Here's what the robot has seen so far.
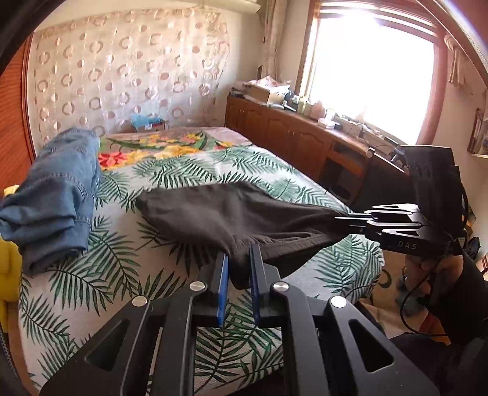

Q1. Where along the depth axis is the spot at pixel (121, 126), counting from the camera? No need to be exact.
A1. 1545 mm

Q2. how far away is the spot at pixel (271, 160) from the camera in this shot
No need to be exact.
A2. 521 mm

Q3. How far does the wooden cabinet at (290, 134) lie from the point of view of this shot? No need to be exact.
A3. 1502 mm

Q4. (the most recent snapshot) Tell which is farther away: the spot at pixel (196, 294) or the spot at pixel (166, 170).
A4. The spot at pixel (166, 170)

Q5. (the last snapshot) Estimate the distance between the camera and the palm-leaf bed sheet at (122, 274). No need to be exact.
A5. 197 mm

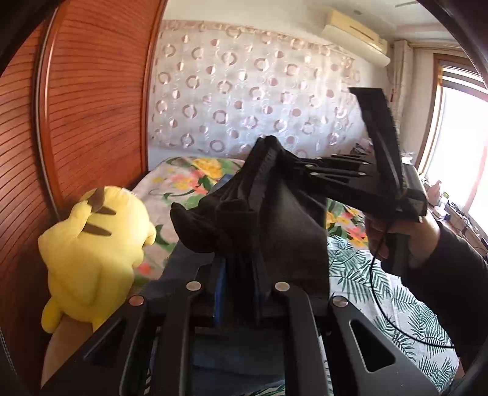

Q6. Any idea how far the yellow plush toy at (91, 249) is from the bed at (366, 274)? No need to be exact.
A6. 563 mm

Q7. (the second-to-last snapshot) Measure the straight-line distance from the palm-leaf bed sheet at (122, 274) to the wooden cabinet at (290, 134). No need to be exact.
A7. 1593 mm

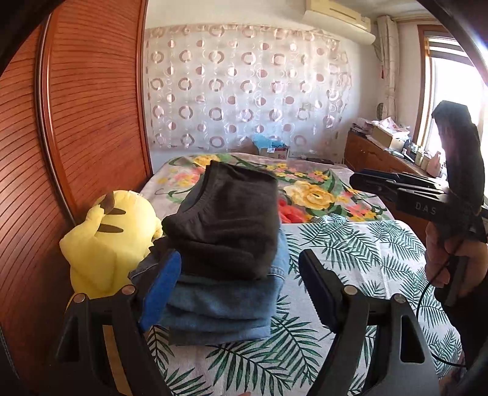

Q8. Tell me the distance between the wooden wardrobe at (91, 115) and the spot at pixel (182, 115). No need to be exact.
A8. 1357 mm

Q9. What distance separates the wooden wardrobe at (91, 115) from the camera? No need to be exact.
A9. 492 mm

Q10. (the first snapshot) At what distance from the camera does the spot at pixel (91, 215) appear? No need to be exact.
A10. 242 mm

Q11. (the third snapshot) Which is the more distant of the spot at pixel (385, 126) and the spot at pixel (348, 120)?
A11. The spot at pixel (348, 120)

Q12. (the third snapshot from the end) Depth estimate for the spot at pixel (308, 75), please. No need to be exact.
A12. 1542 mm

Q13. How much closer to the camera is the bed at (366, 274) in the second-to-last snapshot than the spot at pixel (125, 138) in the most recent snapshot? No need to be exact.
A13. 469 mm

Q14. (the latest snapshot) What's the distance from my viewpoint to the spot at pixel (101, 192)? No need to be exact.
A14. 630 mm

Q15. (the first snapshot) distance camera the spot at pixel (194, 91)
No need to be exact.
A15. 1740 mm

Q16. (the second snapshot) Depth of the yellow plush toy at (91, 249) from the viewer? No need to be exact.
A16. 290 mm

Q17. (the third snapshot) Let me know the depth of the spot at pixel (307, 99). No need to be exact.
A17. 1626 mm

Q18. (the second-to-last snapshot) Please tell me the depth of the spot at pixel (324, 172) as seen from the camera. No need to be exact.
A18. 192 mm

